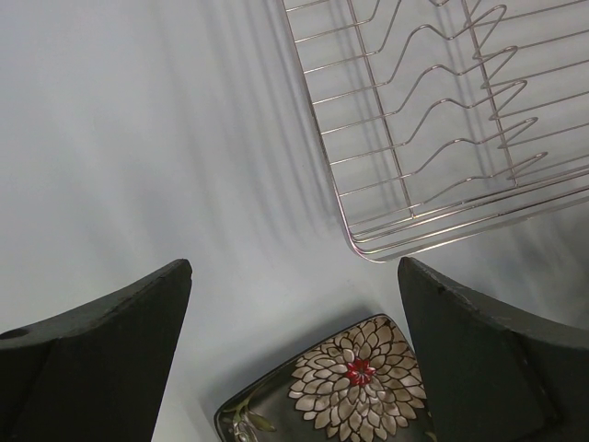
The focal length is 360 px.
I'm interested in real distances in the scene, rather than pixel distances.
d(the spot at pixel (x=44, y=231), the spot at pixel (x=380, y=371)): 13.7 inches
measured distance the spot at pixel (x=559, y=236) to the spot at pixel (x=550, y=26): 8.6 inches
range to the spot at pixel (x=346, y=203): 14.1 inches
